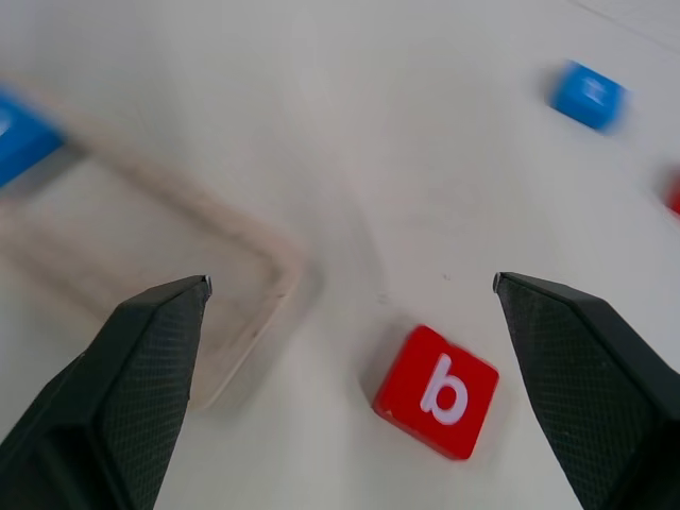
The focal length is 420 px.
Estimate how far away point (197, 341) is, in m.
0.095
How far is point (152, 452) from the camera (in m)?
0.070
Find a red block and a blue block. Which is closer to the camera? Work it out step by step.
Red block: pixel (436, 393), depth: about 12.9 cm
Blue block: pixel (587, 96), depth: about 20.2 cm
Compare the depths: 12.9 < 20.2
Answer: red block
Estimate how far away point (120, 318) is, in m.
0.072
